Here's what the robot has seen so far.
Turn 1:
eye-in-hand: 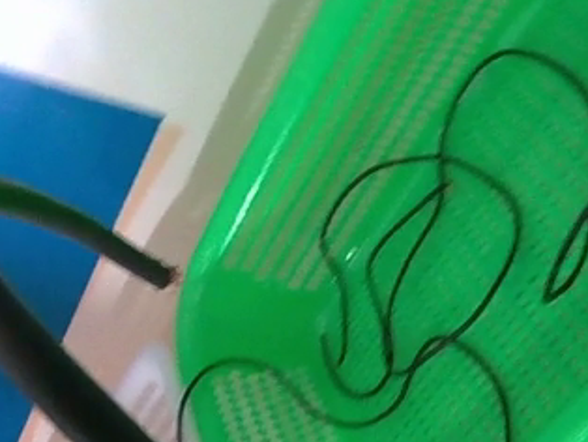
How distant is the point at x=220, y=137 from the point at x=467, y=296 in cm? 20.5cm
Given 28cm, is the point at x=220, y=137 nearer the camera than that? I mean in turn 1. No
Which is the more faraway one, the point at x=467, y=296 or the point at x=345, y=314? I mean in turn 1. The point at x=345, y=314
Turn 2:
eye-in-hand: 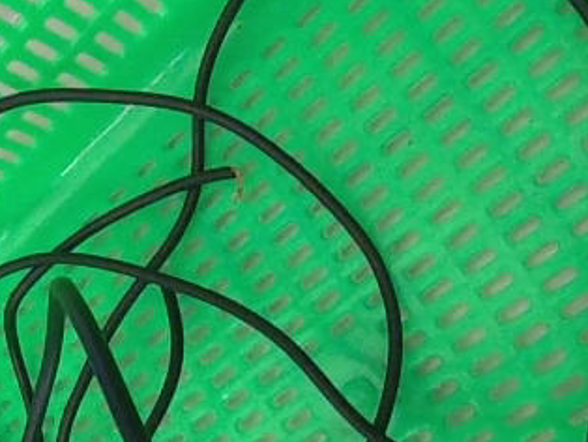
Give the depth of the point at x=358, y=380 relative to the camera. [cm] 17.1cm
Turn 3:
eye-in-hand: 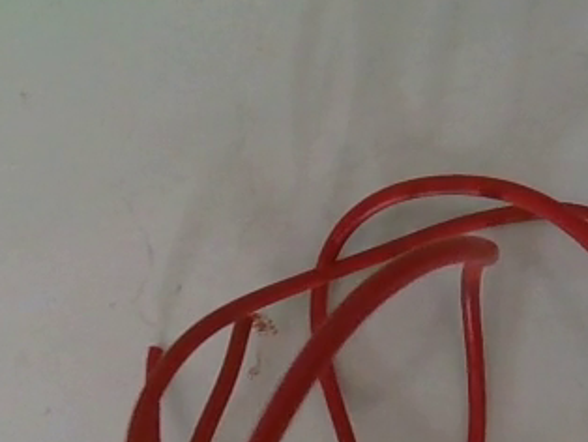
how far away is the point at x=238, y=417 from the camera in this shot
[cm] 14.1cm
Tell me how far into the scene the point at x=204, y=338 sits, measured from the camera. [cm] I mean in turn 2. 18.9cm
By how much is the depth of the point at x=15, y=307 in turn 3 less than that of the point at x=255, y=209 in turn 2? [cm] 3.6cm
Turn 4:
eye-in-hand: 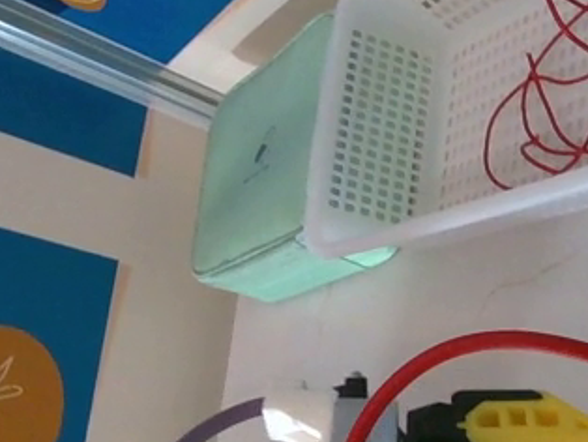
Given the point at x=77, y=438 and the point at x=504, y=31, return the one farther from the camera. The point at x=77, y=438
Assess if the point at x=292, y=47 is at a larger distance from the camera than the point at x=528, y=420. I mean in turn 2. Yes
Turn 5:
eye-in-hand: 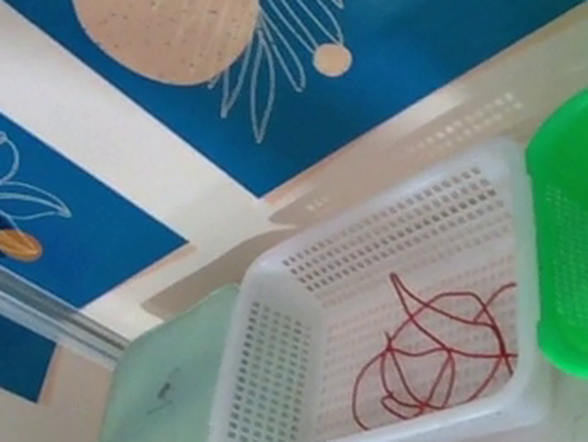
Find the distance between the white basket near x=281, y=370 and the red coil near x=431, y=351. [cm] 17.3cm
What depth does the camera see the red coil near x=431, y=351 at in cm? 69.2cm
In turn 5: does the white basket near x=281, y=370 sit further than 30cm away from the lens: Yes
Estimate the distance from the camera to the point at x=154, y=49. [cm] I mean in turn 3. 15.0cm
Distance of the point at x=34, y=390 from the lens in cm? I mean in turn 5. 99.1cm
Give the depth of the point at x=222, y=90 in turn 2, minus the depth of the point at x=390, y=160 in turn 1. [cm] -26.1cm
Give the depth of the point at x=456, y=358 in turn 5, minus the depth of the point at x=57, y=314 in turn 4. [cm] -16.5cm
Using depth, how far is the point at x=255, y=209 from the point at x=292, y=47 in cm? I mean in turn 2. 3.9cm
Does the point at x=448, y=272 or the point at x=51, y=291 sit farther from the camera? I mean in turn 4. The point at x=51, y=291
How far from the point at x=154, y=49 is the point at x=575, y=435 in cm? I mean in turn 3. 11.0cm
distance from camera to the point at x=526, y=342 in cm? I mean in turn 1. 36.2cm
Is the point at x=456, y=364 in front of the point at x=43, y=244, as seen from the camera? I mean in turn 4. Yes
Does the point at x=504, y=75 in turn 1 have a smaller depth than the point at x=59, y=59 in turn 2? No
